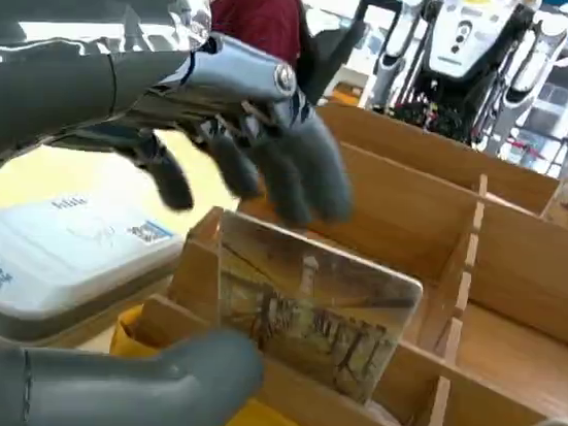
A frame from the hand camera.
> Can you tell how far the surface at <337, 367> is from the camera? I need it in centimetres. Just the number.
12.8
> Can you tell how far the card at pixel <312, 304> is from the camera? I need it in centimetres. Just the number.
11.9
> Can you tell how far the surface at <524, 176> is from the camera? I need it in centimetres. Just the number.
23.7
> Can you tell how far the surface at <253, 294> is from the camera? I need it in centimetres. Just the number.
12.7
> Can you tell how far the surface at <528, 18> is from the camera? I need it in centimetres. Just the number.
121.5
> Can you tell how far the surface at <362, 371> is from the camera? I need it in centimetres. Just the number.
12.5
